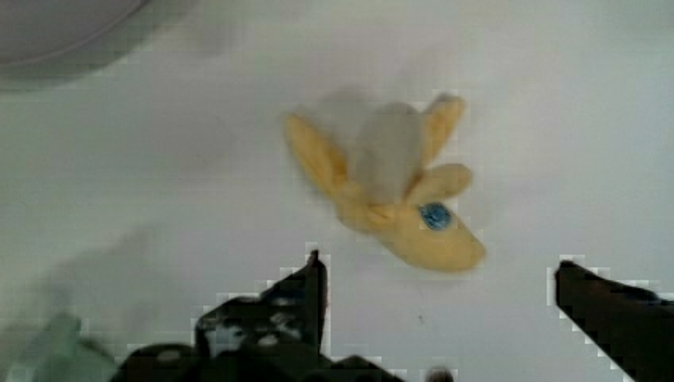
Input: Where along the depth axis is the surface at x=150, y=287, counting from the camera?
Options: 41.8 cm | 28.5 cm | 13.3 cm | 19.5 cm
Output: 28.5 cm
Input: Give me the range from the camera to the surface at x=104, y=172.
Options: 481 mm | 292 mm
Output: 292 mm
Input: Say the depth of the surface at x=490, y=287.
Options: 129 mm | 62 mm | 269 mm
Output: 269 mm
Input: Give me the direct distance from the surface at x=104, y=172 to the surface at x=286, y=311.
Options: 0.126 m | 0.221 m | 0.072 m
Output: 0.221 m
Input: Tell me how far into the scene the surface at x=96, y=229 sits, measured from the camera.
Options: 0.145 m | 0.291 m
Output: 0.291 m
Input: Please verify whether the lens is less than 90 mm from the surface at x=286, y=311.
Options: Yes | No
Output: No
